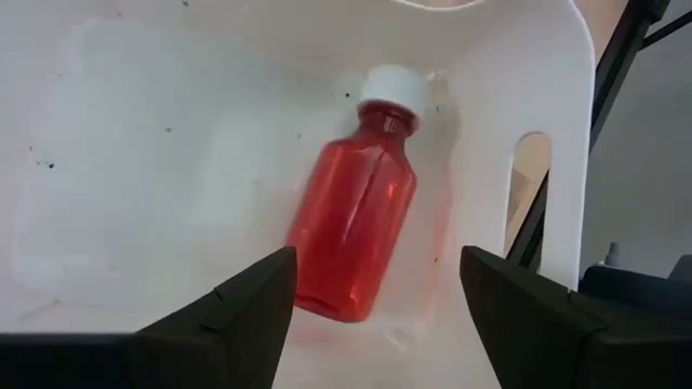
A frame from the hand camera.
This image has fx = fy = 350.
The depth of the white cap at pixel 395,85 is 15.7 centimeters.
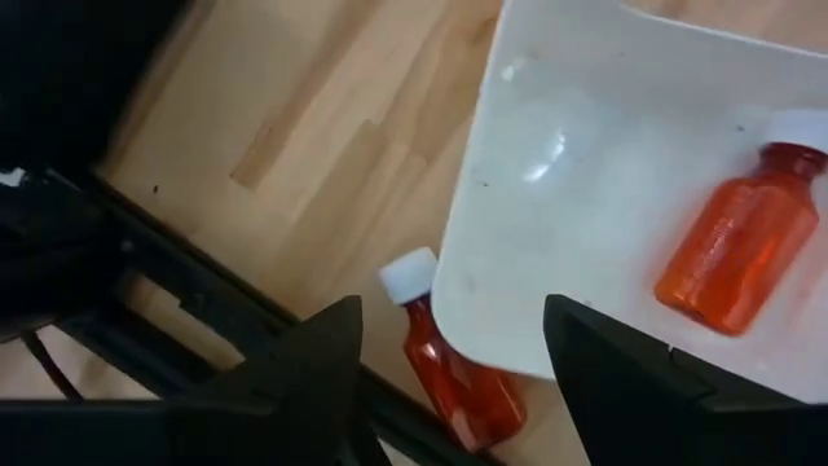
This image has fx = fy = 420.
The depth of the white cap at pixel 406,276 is 21.8 centimeters.
